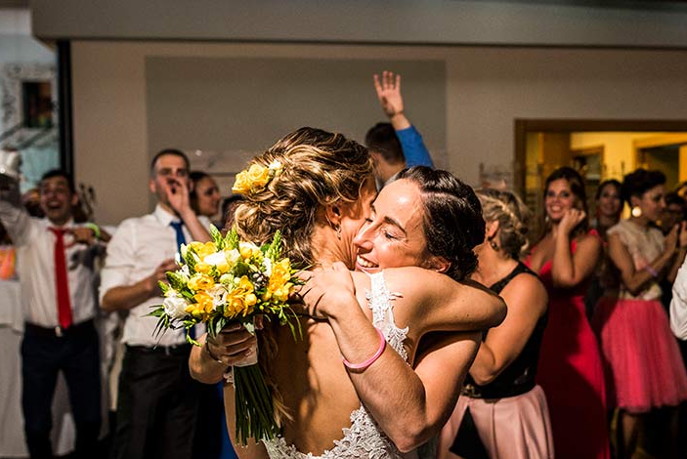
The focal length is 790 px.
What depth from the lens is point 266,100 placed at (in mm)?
6652

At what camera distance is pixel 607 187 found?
555cm

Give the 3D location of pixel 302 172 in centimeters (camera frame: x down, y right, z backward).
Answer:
(-11, -8, -152)

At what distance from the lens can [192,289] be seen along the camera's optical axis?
1.33 meters

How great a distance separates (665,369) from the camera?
4273mm

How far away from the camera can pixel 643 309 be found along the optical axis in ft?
14.2

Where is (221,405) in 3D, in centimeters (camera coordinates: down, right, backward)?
(88, -61, -399)

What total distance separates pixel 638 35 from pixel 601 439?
4578 mm

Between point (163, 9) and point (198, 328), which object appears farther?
point (163, 9)

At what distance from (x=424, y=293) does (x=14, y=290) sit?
4184 mm

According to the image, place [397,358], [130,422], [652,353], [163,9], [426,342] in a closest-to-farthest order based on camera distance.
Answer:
[397,358] → [426,342] → [130,422] → [652,353] → [163,9]

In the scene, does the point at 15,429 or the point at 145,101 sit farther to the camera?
the point at 145,101

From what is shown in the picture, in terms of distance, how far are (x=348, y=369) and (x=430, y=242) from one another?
382mm

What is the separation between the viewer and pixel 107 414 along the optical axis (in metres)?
5.22

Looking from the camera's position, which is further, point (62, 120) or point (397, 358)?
point (62, 120)

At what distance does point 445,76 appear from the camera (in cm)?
681

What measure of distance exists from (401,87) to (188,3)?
185cm

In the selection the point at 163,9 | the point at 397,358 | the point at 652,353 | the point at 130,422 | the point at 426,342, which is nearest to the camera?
the point at 397,358

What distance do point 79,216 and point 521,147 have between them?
373 cm

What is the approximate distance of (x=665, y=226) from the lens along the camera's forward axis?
17.8 feet

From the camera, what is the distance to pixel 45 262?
4.31 m

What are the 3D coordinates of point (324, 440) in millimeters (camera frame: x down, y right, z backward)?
(412, -36, -1538)

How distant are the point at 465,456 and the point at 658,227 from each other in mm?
3212
